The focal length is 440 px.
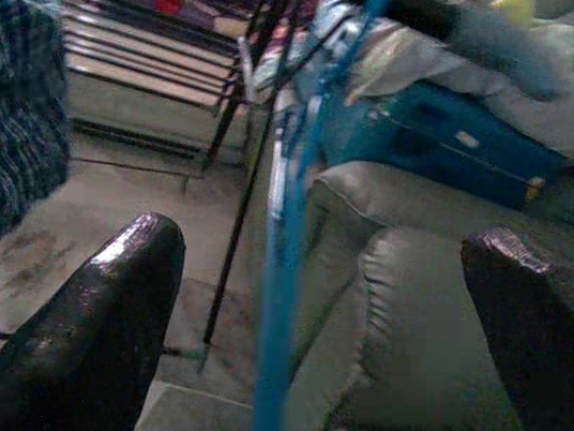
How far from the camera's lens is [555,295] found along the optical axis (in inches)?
2.68

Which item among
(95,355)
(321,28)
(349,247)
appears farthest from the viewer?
(321,28)

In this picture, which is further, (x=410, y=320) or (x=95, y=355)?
(x=410, y=320)

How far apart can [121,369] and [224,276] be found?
0.815 m

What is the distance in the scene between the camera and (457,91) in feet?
2.326

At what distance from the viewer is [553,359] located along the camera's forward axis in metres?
0.070

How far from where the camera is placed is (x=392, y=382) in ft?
1.448

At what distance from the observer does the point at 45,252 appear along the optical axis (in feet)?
3.174

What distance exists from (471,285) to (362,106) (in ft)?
2.226

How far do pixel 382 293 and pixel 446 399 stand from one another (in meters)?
0.127

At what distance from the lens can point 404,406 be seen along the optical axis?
444 mm

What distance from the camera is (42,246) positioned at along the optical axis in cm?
97.7

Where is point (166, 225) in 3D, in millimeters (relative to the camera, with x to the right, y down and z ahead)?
(-26, 2, 92)

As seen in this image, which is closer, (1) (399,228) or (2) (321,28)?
(1) (399,228)

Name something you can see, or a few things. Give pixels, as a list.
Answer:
- blue hanger (284,229)
- blue box (428,121)

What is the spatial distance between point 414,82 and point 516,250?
0.656 metres

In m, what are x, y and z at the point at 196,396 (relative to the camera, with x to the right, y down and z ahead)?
(-0.180, 0.361, 0.857)

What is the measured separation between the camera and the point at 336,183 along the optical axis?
2.188 ft
